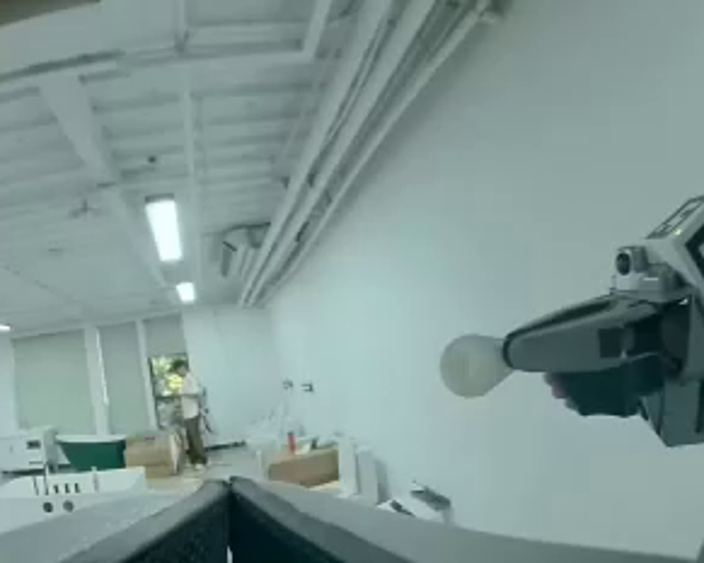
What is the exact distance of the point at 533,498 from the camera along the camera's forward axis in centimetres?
147.9

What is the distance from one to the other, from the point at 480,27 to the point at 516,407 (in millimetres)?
1549

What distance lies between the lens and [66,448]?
3.865m

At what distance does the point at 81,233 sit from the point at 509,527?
11.966 ft

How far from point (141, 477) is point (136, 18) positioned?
344.5cm

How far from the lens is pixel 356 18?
1258 mm

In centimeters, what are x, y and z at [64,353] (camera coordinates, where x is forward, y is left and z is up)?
(376.7, 374.4, -98.2)

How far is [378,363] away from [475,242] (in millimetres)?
1230

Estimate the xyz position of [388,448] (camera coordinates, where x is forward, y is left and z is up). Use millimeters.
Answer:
(2598, -309, -1187)

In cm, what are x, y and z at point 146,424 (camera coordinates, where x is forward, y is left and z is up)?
(403.5, 257.8, -191.6)

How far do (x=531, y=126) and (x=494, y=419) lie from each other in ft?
4.029

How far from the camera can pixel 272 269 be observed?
159.14 inches

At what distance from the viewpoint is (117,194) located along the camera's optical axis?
192.0 cm

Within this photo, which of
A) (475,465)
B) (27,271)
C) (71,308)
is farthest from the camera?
(71,308)

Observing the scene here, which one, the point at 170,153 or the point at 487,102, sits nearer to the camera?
the point at 487,102

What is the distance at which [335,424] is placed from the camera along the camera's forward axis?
3.449 m

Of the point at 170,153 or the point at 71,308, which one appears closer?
the point at 170,153

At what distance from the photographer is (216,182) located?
8.522 ft

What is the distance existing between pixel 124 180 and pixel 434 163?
177.8 centimetres

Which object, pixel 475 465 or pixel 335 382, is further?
pixel 335 382

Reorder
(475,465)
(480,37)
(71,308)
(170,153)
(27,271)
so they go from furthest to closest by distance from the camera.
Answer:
(71,308)
(27,271)
(170,153)
(475,465)
(480,37)

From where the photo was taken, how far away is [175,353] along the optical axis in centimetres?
438.3

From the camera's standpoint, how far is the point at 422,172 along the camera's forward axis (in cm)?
199.4
